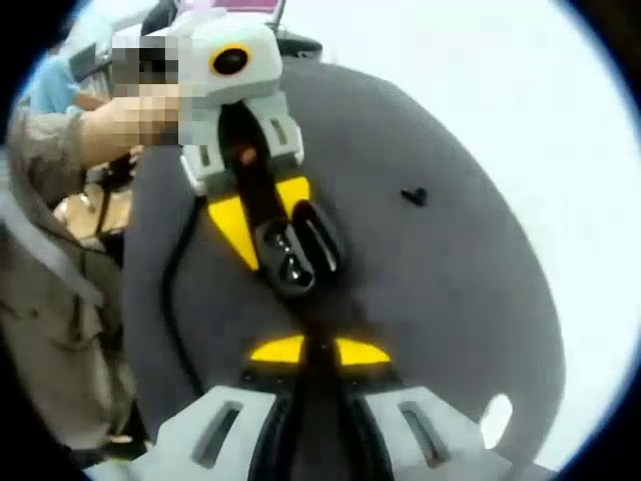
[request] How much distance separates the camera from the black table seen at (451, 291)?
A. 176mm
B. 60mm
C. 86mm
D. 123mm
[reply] A
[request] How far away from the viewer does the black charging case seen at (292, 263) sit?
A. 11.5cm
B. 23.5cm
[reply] A
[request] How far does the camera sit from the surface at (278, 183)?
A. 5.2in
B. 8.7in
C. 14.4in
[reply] A
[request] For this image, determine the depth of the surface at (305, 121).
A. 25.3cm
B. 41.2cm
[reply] A
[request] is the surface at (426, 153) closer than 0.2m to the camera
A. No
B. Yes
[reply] A
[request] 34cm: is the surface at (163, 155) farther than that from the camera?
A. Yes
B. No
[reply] B
